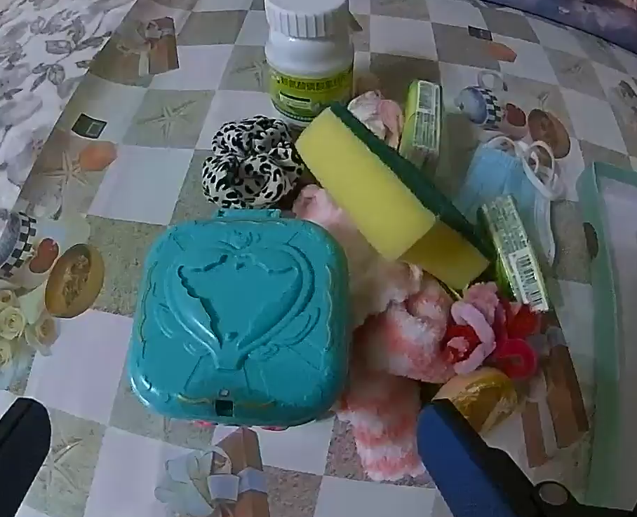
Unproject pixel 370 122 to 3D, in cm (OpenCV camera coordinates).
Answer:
(3.5, -8.5, 26.4)

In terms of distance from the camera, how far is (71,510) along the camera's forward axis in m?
0.184

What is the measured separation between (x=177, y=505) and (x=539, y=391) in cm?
21.5

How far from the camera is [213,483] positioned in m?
0.199

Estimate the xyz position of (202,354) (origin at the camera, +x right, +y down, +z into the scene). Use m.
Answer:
(-0.040, 0.034, 0.145)

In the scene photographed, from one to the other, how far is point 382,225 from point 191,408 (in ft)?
0.306

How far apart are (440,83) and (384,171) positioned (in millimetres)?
235

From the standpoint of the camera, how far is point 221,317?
149 millimetres

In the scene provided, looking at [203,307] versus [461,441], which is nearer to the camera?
[461,441]

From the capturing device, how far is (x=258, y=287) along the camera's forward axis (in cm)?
15.5

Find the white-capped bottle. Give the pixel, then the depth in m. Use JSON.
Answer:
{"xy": [308, 54], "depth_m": 0.244}

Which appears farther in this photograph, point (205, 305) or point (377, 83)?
point (377, 83)

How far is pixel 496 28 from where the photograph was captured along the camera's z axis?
0.383m

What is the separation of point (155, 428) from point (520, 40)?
18.71 inches

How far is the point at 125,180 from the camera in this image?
11.22 inches

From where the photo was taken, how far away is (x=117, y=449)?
20.4 cm

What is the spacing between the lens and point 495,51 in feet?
1.189

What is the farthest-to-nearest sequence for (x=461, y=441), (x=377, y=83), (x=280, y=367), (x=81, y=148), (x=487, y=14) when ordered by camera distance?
(x=487, y=14), (x=377, y=83), (x=81, y=148), (x=280, y=367), (x=461, y=441)
